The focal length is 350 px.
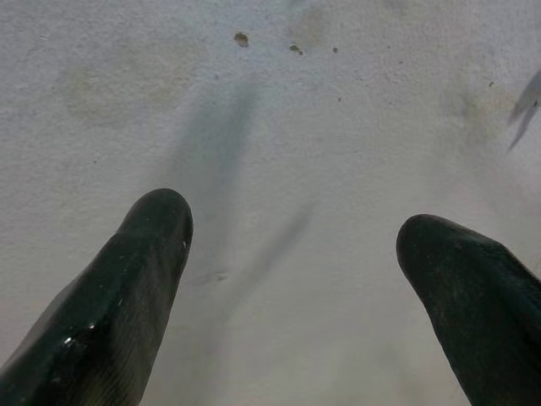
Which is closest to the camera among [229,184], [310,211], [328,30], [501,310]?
[501,310]

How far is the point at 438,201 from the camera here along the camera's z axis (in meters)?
0.331

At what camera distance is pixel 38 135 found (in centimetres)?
18.5

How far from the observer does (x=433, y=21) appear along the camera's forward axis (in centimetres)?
22.4

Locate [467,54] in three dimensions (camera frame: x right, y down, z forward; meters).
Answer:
(0.139, -0.106, 0.248)

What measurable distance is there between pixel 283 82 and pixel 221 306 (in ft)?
0.675

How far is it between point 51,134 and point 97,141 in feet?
0.074

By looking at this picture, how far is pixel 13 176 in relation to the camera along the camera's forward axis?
0.632 ft

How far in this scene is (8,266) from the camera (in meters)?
0.222

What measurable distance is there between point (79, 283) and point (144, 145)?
159 mm

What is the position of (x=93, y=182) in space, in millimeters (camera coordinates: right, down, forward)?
(-110, -12, 209)

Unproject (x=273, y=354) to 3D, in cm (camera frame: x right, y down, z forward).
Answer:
(-0.1, 17.4, 39.3)

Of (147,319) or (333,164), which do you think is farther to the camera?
(333,164)

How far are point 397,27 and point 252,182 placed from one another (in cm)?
13.8

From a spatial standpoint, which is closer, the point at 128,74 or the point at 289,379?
the point at 128,74

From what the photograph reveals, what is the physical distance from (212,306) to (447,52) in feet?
0.907

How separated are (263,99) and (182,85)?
5.0cm

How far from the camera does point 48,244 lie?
0.730 ft

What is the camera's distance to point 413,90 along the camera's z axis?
25.0 centimetres

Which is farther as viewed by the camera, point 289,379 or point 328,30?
point 289,379

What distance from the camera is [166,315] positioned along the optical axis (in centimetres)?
8.4

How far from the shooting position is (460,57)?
9.71 inches

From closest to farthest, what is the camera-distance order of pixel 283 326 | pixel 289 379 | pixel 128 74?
1. pixel 128 74
2. pixel 283 326
3. pixel 289 379
